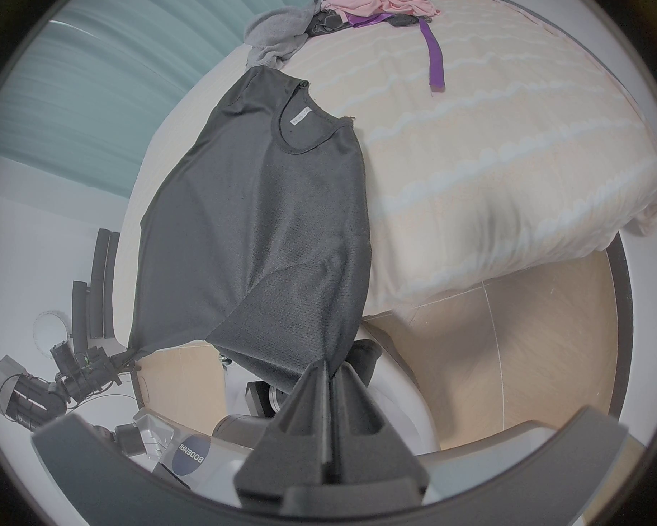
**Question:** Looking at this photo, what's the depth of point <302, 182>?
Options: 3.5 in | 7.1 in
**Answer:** 7.1 in

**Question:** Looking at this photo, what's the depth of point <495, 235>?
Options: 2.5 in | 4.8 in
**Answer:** 4.8 in

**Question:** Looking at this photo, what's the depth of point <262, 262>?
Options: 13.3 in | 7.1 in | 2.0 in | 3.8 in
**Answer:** 7.1 in

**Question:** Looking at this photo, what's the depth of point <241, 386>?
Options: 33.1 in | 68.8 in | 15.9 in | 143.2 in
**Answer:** 15.9 in

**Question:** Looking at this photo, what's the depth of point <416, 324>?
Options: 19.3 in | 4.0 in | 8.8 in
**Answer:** 19.3 in

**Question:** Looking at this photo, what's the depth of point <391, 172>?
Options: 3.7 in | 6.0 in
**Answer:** 6.0 in

